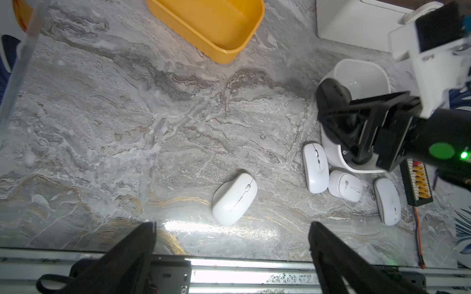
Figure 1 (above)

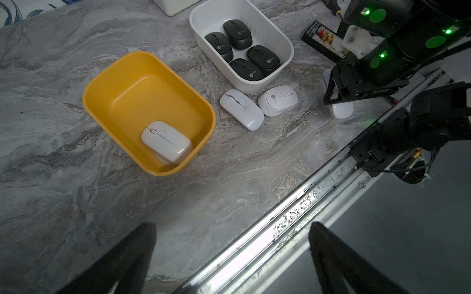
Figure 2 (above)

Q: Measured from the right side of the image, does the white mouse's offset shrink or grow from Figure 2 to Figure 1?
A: shrink
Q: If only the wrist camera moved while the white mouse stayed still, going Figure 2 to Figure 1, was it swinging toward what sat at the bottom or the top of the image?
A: the top
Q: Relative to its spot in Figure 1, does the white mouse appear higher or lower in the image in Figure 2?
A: higher
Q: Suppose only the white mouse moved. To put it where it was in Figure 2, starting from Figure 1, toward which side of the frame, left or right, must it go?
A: left
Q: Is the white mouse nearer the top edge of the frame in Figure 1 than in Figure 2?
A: no
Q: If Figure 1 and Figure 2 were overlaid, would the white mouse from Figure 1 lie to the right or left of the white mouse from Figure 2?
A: right
